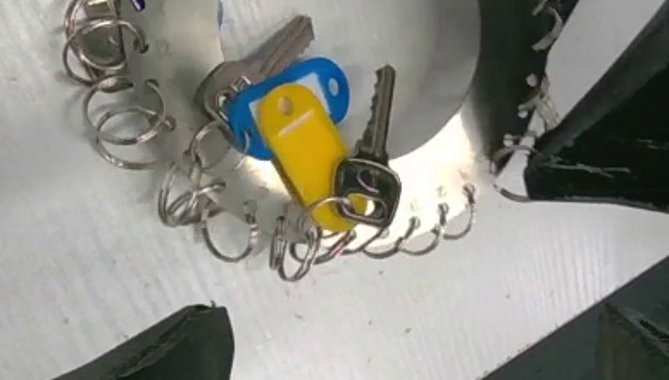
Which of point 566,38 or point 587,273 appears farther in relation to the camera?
point 587,273

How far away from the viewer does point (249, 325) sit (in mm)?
264

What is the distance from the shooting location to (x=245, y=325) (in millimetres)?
264

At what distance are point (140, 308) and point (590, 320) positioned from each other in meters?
0.215

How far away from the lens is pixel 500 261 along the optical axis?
1.035ft

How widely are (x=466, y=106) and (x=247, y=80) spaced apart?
9.4 cm

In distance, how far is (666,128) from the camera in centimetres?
20.8

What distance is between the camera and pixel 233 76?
23.8 cm

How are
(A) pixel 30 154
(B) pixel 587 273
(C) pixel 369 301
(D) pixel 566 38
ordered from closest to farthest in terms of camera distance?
(A) pixel 30 154 < (C) pixel 369 301 < (D) pixel 566 38 < (B) pixel 587 273

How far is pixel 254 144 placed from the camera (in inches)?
9.39

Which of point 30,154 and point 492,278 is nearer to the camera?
point 30,154

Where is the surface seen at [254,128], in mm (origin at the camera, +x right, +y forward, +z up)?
(-24, 237, 19)

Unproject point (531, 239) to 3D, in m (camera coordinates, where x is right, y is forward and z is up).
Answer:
(0.087, 0.322, -0.022)

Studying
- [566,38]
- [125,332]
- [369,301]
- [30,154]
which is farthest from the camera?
[566,38]

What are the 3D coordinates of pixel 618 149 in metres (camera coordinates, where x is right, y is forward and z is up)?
(0.086, 0.221, 0.012)

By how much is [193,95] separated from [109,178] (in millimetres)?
36

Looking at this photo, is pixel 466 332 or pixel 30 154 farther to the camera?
pixel 466 332

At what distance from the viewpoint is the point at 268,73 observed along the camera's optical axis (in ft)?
0.799

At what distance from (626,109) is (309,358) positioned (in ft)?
0.470

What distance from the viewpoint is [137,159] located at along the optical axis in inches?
9.32

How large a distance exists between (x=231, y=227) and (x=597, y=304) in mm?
192

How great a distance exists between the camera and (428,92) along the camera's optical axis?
0.283 meters

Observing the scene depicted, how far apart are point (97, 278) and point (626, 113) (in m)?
0.167
